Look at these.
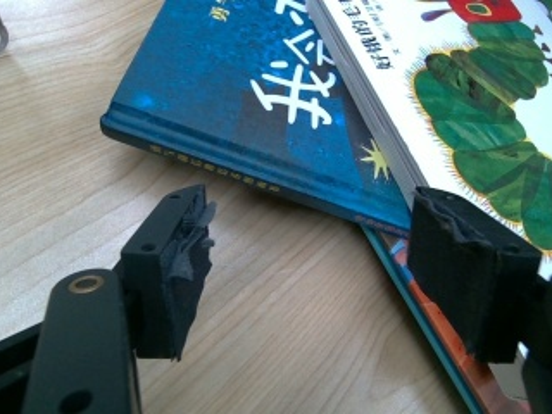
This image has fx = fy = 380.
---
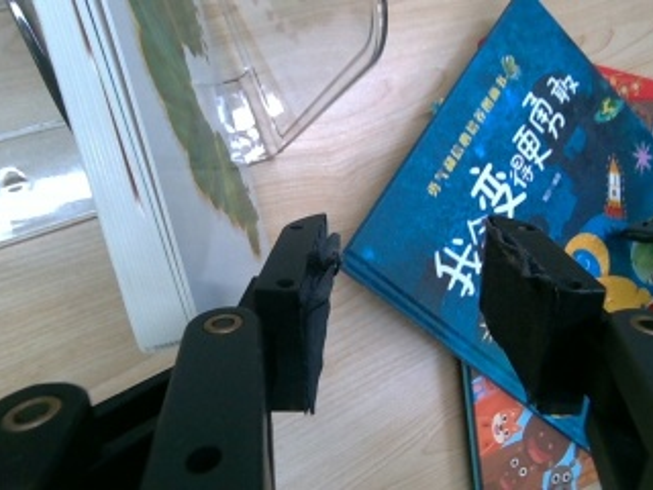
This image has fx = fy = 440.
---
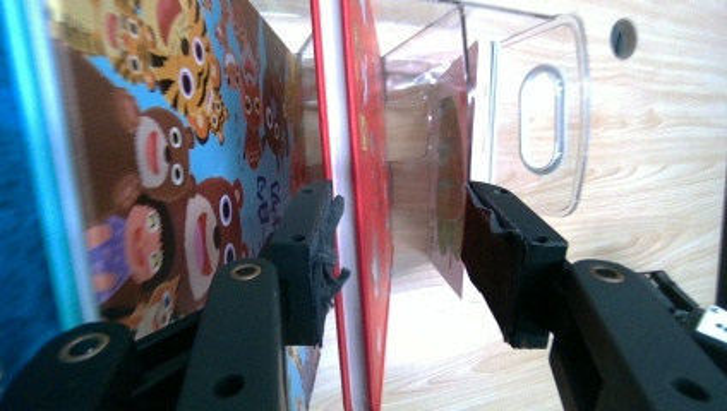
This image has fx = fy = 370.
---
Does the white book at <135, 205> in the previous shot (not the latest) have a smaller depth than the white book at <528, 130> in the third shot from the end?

yes

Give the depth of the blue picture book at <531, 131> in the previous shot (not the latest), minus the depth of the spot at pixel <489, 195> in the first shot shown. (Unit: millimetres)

129 mm

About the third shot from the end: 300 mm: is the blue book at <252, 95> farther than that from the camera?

no

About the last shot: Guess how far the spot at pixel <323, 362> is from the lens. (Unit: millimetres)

about 360 mm

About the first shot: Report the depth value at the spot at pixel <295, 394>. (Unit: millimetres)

about 135 mm

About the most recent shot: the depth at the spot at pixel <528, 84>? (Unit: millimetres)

about 290 mm

